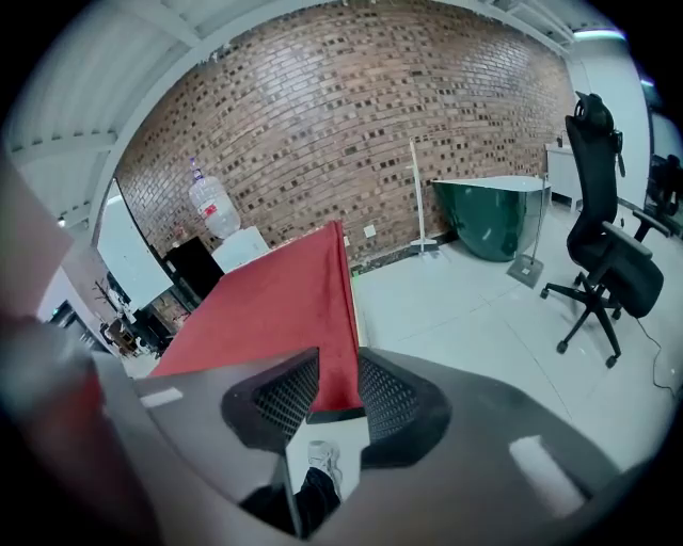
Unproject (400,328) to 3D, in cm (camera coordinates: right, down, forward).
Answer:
(39.0, 37.4, 96.9)

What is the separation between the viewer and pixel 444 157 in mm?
1050

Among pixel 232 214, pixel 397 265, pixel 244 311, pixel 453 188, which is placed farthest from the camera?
pixel 397 265

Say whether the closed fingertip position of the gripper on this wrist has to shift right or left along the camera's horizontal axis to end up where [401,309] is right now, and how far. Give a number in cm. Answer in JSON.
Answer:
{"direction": "right", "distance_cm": 44.4}

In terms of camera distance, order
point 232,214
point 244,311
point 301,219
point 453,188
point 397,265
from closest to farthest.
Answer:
point 244,311
point 453,188
point 232,214
point 301,219
point 397,265

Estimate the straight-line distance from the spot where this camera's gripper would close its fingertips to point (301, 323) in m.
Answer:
0.15

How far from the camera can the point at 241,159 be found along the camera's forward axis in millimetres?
991

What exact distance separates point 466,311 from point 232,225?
5.534ft

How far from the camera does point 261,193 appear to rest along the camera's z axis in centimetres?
115.1

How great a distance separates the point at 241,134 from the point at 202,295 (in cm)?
135.7

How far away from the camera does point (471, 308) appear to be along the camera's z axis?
856 mm

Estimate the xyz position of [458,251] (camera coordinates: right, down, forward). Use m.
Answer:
(1.102, -0.183, 1.303)

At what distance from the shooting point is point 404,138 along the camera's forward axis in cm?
98.3

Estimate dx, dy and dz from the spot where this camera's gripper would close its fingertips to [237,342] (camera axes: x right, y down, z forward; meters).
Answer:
(-0.182, 0.080, 0.148)

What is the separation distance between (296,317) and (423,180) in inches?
56.94

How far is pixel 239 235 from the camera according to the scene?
1.02m

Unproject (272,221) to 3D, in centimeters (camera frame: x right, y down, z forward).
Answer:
(-56.7, -41.9, 127.7)

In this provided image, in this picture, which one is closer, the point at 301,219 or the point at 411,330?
the point at 411,330

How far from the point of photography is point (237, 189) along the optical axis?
110.8cm

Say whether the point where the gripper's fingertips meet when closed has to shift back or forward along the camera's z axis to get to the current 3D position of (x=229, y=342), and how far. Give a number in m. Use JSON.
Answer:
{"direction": "forward", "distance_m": 0.156}

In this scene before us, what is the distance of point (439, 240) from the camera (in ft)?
4.71

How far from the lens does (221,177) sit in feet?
3.41

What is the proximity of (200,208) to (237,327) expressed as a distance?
3.494 ft

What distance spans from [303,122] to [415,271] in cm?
147.5

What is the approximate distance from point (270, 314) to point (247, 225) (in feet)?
4.22

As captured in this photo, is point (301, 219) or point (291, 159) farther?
point (301, 219)

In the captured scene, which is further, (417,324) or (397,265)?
(397,265)
